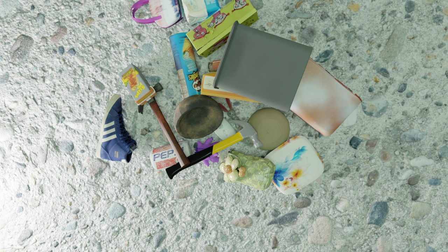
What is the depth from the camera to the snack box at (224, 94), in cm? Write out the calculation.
Edges: (200, 93), (258, 101)
Physical size across the line of sight ≈ 18.7 cm
Size in pixels = √((258 - 200)² + (101 - 93)²) = 59 px
Focal length ≈ 320 px
Distance = focal length · physical size / size in pixels = 320 · 18.7 / 59 = 101.4 cm
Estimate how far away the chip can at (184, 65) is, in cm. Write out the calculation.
Edges: (178, 33), (193, 95)
Physical size across the line of sight ≈ 21.3 cm
Size in pixels = √((193 - 178)² + (95 - 33)²) = 64 px
Distance = focal length · physical size / size in pixels = 320 · 21.3 / 64 = 106.5 cm
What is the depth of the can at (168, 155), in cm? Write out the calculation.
Edges: (150, 161), (190, 149)
Physical size across the line of sight ≈ 14.6 cm
Size in pixels = √((190 - 150)² + (161 - 149)²) = 42 px
Distance = focal length · physical size / size in pixels = 320 · 14.6 / 42 = 111.2 cm
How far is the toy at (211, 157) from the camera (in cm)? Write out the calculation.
Edges: (208, 138), (208, 166)
Physical size across the line of sight ≈ 9.8 cm
Size in pixels = 166 - 138 = 28 px
Distance = focal length · physical size / size in pixels = 320 · 9.8 / 28 = 112.0 cm
